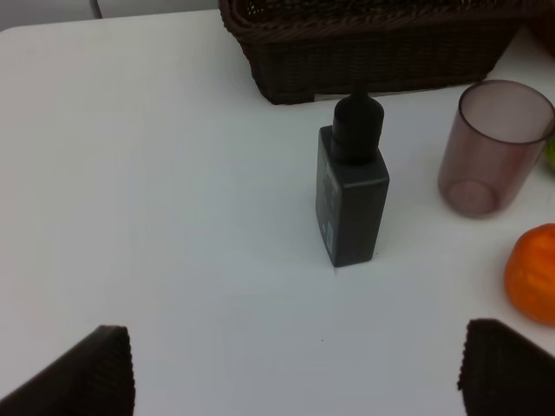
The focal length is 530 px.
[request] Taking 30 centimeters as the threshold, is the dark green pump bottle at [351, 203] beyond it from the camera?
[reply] Yes
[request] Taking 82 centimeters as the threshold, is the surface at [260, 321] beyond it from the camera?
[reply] No
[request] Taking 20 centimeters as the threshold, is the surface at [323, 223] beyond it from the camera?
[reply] Yes
